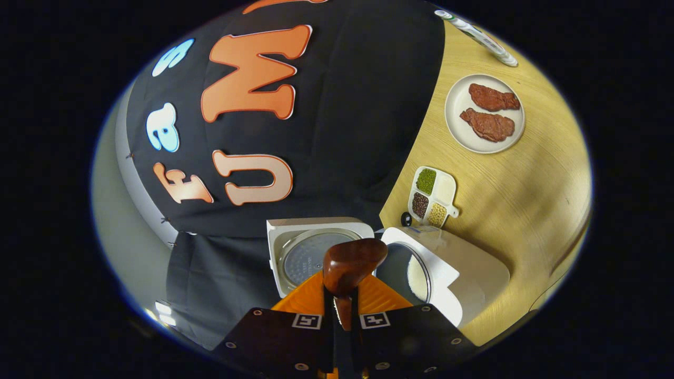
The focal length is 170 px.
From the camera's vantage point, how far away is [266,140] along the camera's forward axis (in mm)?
472

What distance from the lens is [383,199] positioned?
728 millimetres

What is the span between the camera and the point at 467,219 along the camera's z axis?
0.300m

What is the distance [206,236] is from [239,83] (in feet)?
3.172

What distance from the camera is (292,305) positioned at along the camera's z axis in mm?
77

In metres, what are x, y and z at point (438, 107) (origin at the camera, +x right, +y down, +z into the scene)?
(0.285, -0.276, 0.358)

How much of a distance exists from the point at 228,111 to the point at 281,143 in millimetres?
218

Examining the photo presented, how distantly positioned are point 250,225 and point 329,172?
1.627 feet

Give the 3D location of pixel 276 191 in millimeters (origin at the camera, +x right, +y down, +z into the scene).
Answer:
(-242, -4, 635)

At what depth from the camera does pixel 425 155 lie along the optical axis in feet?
1.505

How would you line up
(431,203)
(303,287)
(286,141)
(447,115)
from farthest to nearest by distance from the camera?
(286,141) → (431,203) → (447,115) → (303,287)

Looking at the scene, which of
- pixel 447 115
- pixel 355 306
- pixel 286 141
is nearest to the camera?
pixel 355 306

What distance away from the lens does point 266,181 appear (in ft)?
1.945

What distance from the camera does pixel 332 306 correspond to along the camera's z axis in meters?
0.080

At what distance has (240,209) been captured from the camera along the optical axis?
684 mm

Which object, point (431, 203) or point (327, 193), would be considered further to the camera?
point (327, 193)

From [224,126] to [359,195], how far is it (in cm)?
58.6

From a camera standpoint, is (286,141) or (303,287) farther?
(286,141)

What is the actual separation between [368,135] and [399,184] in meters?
0.246

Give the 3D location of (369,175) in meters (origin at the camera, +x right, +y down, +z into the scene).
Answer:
(0.118, -0.075, 0.635)

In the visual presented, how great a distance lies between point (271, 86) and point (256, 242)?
85.5 cm

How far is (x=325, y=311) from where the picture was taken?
0.073 m

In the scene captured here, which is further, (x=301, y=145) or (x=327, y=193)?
(x=327, y=193)
